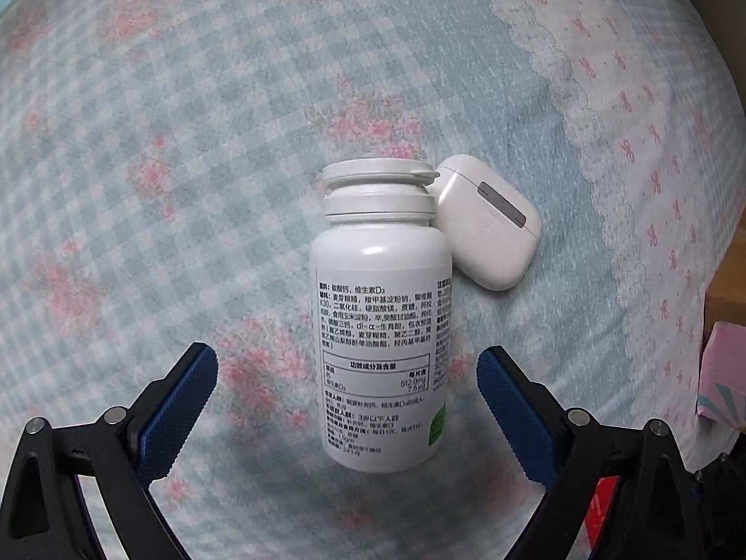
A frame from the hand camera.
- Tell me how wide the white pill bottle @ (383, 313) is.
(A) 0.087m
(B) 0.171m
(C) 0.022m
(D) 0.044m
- D
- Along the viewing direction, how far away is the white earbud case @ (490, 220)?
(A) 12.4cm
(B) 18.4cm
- A
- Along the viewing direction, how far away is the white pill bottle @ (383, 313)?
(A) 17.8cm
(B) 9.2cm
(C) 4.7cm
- B
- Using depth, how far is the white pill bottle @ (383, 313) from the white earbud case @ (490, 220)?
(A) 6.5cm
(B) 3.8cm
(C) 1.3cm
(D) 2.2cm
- A
